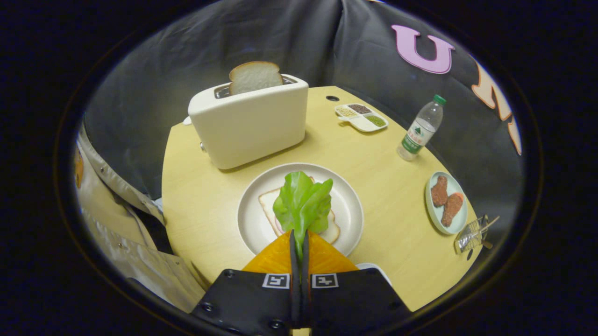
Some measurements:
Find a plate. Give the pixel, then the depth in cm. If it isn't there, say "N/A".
252,224, 22 cm
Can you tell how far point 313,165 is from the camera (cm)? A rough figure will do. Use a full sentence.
The distance between the lens and point 313,165 is 27 cm.
